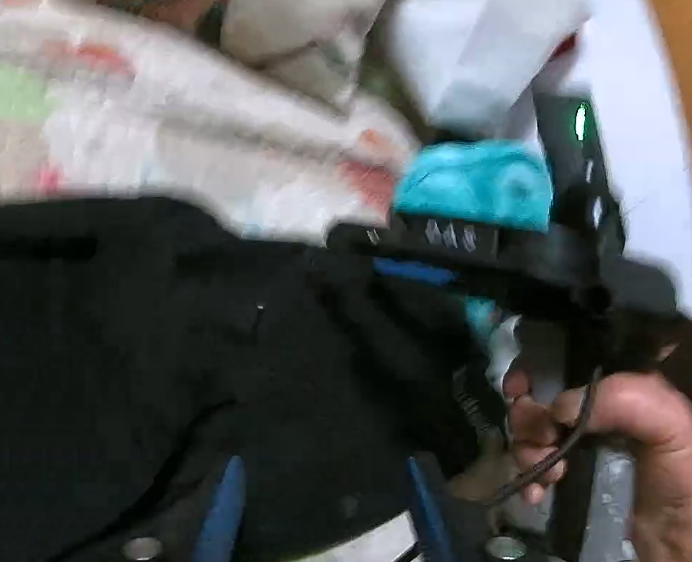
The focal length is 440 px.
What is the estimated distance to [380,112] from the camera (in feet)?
2.013

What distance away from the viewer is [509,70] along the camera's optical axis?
57.5 centimetres

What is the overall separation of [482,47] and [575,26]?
0.193 m

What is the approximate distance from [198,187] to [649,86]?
2.463 ft

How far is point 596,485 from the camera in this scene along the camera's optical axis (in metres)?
0.151

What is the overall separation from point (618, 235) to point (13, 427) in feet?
0.760

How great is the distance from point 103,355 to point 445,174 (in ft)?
1.389

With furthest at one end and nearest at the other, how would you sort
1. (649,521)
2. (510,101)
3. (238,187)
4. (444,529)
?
(510,101), (238,187), (649,521), (444,529)

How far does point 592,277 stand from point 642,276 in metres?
0.021

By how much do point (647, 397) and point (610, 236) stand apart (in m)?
0.065

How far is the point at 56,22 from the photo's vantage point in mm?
286

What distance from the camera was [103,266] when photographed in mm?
150

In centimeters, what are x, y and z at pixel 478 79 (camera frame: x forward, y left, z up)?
(58.0, -19.2, 29.9)

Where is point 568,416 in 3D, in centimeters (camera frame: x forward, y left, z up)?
(16.0, -9.3, -5.3)

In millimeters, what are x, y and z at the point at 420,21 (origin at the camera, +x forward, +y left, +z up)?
(565, -112, 386)

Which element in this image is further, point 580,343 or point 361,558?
point 361,558

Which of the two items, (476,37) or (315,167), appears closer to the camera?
(315,167)

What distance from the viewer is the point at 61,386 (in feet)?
0.400

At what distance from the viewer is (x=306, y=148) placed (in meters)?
0.407

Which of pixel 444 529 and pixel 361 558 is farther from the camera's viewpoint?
pixel 361 558

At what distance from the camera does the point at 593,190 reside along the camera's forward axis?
0.161 metres

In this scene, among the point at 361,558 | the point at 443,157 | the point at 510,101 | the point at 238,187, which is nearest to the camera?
the point at 361,558

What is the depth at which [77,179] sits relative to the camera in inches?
8.96
